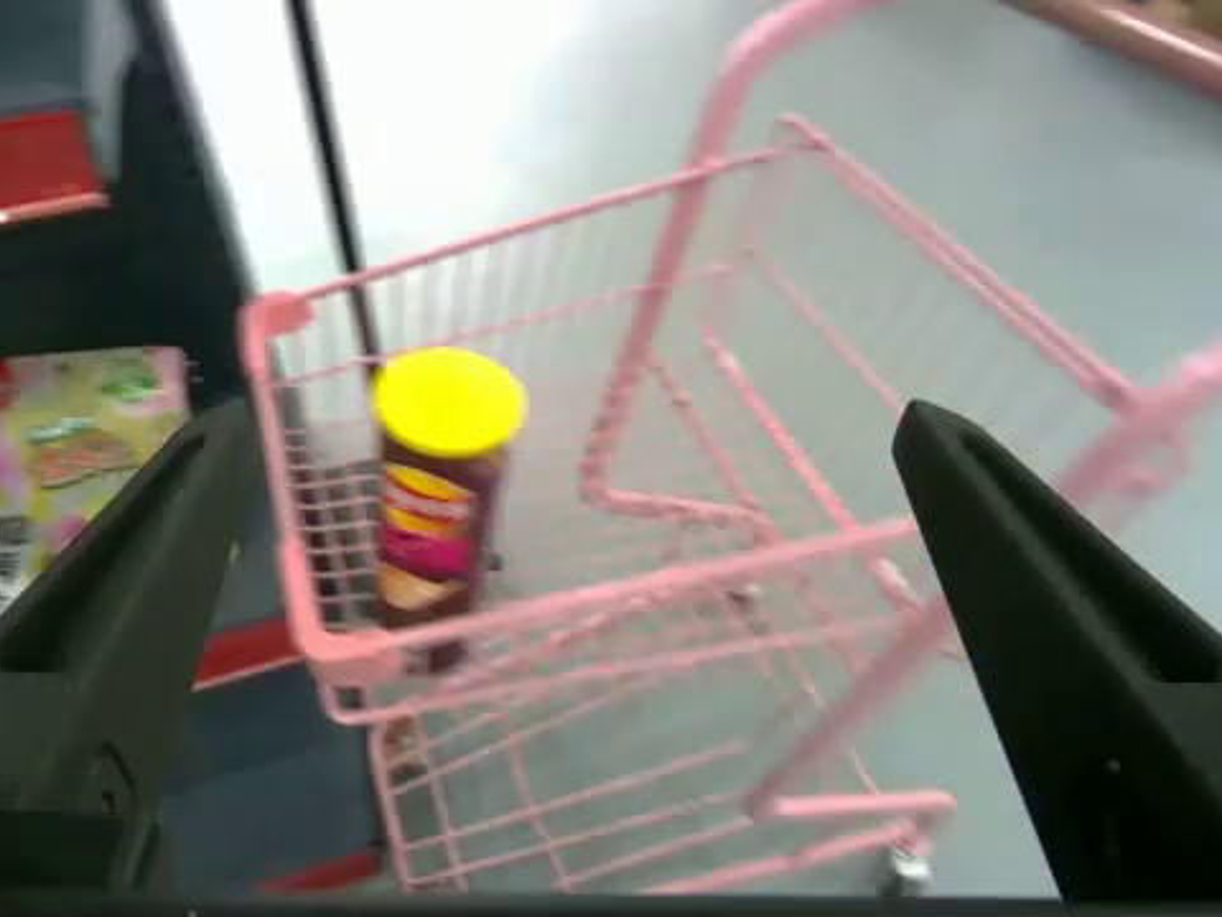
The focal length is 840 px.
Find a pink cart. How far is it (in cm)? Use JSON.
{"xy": [630, 755], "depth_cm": 107.5}
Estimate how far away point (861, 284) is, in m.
1.968
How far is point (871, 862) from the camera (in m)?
1.030
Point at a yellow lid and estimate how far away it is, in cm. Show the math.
Pixel: (449, 398)
Endpoints: (375, 402), (525, 402)
Span in pixels = 525 - 375 = 150 px
Actual span ≈ 6.9 cm
Depth = focal length * actual span / span in pixels = 840 * 6.9 / 150 = 38.6 cm
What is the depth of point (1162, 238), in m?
2.052
